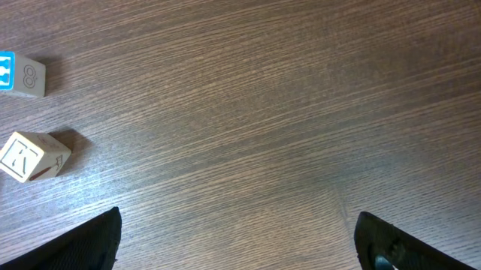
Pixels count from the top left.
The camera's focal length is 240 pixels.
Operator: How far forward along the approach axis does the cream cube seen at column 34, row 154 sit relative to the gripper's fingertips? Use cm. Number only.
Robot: 8.9
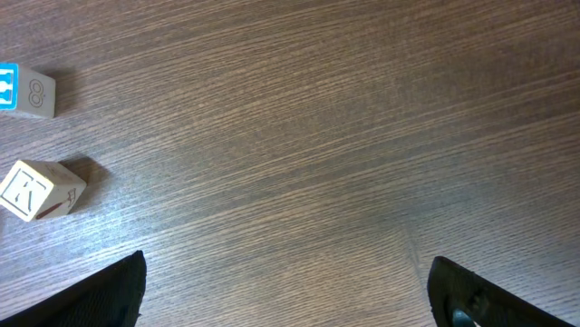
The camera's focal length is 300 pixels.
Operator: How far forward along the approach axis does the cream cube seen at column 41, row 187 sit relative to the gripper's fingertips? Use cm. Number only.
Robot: 8.9
